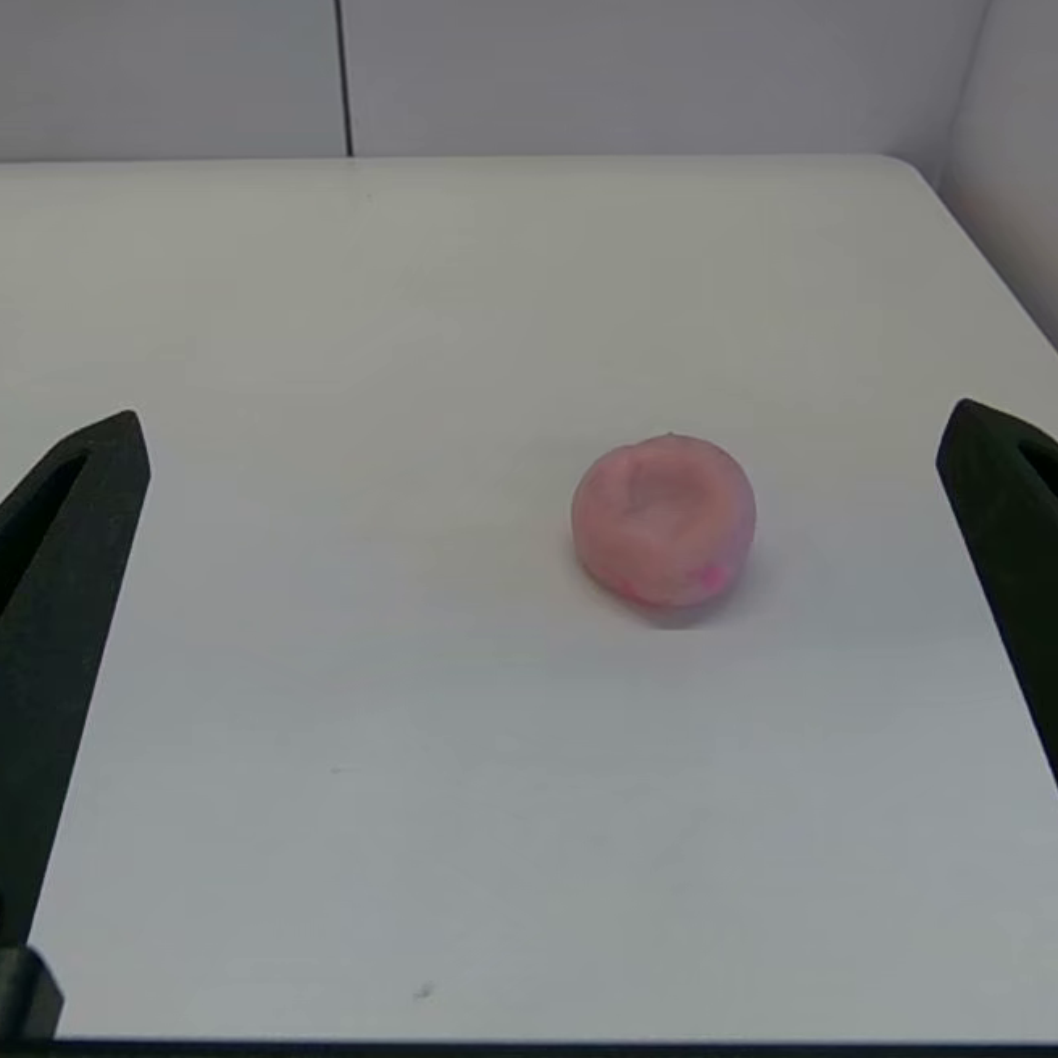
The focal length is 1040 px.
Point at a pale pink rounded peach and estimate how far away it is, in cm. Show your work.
Location: (662, 499)
Endpoints: (573, 520), (755, 520)
Span in the image = 755 − 573 = 182 px
Real span ≈ 5.8 cm
Distance = focal length × real span / span in the image = 1040 × 5.8 / 182 = 33.1 cm
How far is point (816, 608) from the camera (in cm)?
34.1
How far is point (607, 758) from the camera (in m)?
0.297
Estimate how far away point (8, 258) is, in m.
0.566
